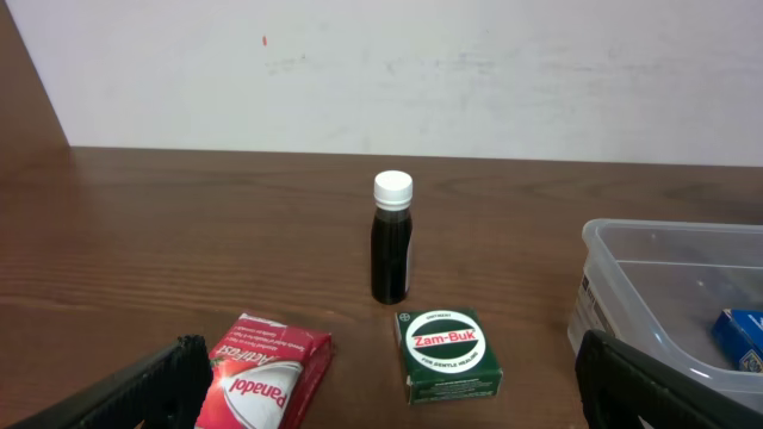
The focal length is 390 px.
Query: If I'm looking through this camera, how far away is the green Zam-Buk box?
Result: 258 millimetres.
Query: What's the green Zam-Buk box's width?
Result: 62 millimetres.
Query: need width of the white cap
Result: 28 millimetres.
